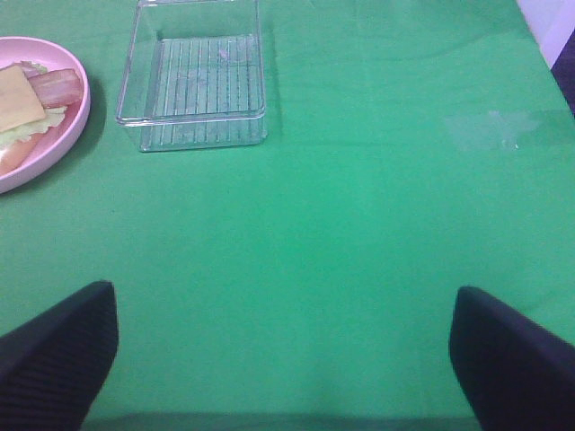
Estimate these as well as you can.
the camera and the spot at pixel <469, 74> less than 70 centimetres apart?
yes
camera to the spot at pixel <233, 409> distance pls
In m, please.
0.302 metres
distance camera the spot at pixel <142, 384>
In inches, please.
12.3 inches
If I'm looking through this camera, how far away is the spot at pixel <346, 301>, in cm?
34.2 centimetres
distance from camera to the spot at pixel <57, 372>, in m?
0.090 metres
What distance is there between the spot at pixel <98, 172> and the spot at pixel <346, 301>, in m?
0.252 metres
